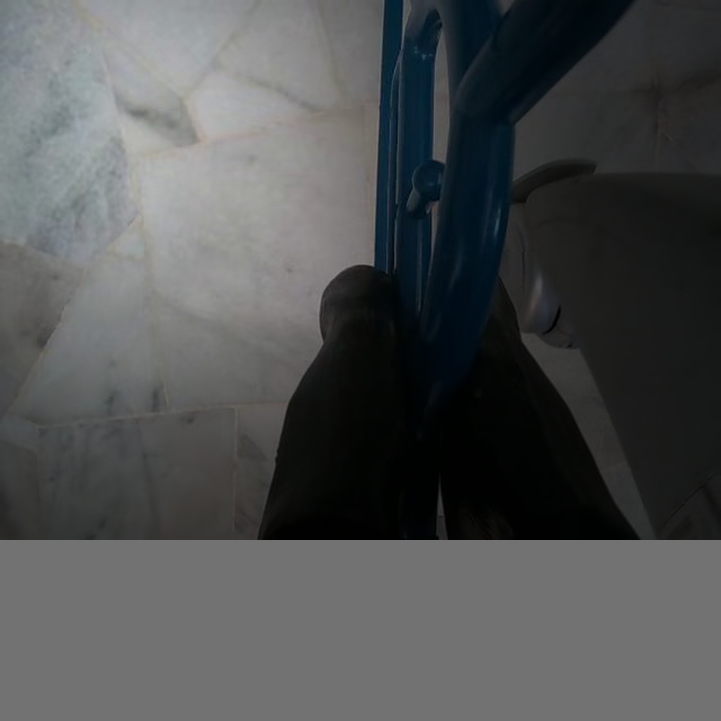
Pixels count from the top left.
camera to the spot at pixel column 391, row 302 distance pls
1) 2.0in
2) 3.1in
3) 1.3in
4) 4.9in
2) 3.1in

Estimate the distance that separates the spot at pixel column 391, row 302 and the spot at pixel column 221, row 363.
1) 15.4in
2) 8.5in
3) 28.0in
3) 28.0in

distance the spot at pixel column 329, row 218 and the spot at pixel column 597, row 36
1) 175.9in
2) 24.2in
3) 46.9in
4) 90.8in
2) 24.2in

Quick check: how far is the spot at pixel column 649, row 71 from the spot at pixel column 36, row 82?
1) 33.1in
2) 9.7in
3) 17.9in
1) 33.1in

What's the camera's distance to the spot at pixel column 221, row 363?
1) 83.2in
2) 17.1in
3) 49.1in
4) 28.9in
4) 28.9in

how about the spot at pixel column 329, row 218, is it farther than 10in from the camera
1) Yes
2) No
1) Yes

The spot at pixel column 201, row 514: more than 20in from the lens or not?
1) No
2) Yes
2) Yes

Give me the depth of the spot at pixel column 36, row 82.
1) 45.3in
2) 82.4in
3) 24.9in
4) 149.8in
3) 24.9in

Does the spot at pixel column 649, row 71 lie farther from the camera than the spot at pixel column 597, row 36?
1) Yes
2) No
1) Yes

